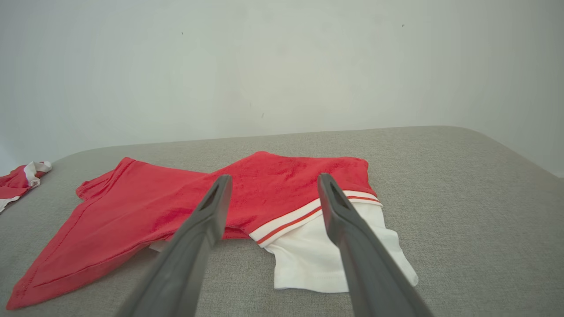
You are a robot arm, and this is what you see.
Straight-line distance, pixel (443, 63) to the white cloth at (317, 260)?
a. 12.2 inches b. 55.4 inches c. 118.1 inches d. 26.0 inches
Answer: d
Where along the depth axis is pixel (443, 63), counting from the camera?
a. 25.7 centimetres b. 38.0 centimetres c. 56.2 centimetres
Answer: c
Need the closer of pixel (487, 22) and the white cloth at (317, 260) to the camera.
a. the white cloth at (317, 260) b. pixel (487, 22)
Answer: a
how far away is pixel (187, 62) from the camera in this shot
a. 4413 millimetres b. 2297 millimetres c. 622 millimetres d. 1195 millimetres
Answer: c
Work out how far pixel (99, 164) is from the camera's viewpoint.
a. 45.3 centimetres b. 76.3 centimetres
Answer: a
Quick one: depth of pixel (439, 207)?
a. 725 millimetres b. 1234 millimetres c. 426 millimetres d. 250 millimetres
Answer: d
